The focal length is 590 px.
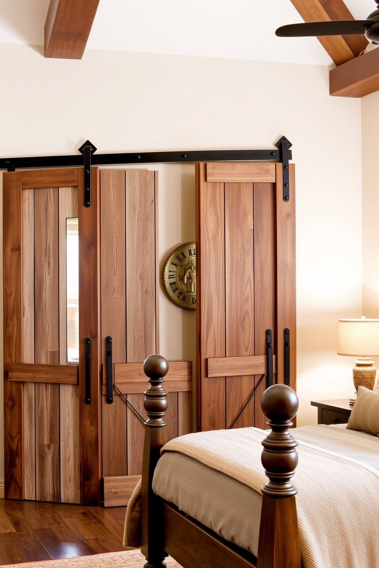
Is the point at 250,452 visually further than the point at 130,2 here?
No

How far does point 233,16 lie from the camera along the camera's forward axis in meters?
4.18

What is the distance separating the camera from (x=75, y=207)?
13.4ft

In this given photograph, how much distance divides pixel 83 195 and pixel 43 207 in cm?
31

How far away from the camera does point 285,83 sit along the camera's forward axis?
175 inches

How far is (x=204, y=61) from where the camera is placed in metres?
4.32

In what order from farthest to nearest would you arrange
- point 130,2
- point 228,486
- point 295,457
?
1. point 130,2
2. point 228,486
3. point 295,457

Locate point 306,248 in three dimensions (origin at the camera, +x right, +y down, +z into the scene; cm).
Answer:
(89, -27, 448)

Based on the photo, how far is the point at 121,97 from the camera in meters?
4.20

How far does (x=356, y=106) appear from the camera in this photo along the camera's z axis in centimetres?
457

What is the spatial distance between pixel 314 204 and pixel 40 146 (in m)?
2.07

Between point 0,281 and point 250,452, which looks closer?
point 250,452

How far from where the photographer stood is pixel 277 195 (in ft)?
13.9

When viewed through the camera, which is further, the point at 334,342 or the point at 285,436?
the point at 334,342

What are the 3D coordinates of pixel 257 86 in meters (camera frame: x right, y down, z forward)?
(0.51, -1.48, 4.40)

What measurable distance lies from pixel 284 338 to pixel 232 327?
409mm

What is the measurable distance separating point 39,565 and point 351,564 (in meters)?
1.74

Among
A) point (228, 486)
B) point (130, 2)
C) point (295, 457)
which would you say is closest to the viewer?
point (295, 457)

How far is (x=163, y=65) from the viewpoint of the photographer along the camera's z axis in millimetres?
4266

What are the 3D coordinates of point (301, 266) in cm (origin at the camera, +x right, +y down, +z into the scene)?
(85, -13, 446)

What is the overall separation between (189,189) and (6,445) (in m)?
2.20

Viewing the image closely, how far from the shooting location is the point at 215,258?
4098 mm

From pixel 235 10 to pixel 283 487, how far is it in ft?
11.6
